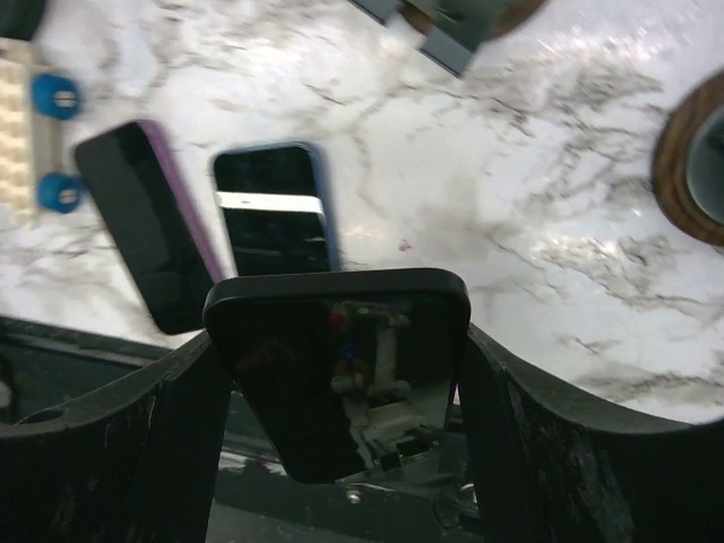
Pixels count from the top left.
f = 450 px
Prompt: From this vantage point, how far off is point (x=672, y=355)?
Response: In camera coordinates, point (x=672, y=355) has a depth of 261 mm.

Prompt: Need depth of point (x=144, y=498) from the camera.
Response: Point (x=144, y=498) is at a depth of 85 mm.

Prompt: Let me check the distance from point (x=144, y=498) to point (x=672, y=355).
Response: Point (x=144, y=498) and point (x=672, y=355) sit about 286 mm from each other.

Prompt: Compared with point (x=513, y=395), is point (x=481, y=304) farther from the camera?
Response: Yes.

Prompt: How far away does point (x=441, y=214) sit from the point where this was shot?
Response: Point (x=441, y=214) is at a depth of 263 mm.

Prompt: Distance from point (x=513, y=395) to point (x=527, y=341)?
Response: The direct distance between point (x=527, y=341) and point (x=513, y=395) works out to 204 mm.

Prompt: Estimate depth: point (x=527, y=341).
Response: In camera coordinates, point (x=527, y=341) has a depth of 278 mm.

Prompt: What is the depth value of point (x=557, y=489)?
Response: The estimated depth of point (x=557, y=489) from the camera is 68 mm.

